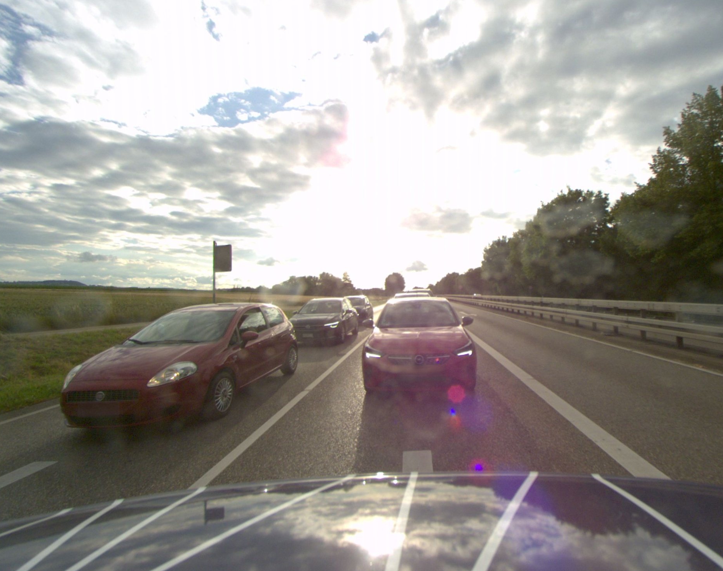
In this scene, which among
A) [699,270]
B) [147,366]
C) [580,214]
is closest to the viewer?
[147,366]

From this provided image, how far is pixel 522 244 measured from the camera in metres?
52.1

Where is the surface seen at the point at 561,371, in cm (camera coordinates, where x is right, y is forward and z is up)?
(408, 662, -175)

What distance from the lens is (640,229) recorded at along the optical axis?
1960 centimetres

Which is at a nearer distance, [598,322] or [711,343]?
[711,343]

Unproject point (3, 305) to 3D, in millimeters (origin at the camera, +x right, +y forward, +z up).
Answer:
(-16156, 19004, -977)

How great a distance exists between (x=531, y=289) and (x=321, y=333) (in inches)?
1960

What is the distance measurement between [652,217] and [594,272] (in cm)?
1591

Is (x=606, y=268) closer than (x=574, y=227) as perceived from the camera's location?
Yes

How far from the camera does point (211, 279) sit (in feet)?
46.5

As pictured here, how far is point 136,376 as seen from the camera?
4435mm

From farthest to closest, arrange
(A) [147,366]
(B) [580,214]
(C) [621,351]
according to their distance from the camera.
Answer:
(B) [580,214]
(C) [621,351]
(A) [147,366]

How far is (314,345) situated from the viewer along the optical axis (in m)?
12.1

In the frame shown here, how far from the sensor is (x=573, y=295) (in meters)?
37.5

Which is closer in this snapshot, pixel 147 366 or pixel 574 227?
pixel 147 366

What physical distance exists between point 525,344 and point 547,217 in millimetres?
35460

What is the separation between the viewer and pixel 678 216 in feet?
61.6

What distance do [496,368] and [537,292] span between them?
5081 cm

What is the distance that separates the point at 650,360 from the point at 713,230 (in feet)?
50.5

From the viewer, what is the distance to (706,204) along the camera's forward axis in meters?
19.8

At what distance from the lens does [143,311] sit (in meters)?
21.8

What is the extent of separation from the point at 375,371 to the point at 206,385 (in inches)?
81.2

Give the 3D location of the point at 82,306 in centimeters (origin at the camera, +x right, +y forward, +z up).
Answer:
(-1427, 2096, -114)
